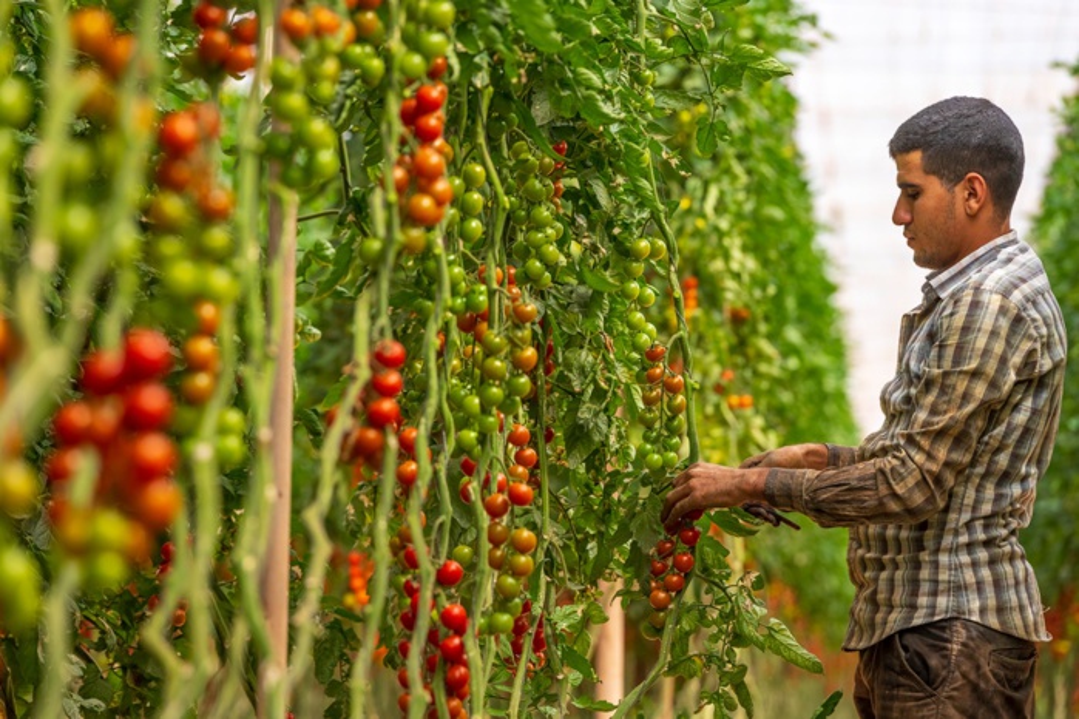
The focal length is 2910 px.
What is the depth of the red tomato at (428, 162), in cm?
359.3
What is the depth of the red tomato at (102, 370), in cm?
319.1
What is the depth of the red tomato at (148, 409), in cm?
315.4
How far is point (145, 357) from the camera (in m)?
3.189
